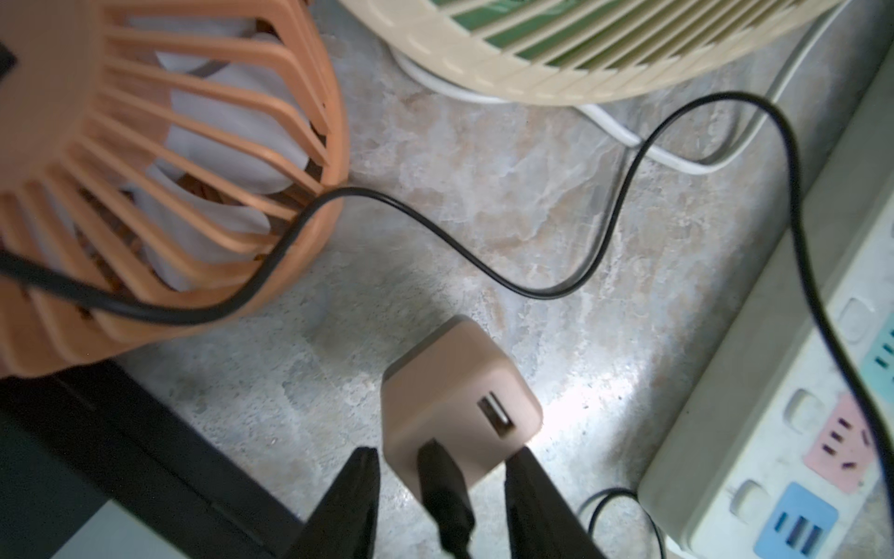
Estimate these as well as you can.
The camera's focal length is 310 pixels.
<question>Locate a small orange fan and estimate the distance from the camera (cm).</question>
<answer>[145, 169], 7 cm</answer>
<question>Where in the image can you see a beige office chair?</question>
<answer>No beige office chair in view, so I can't say.</answer>
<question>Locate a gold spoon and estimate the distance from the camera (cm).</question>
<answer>I can't spot any gold spoon.</answer>
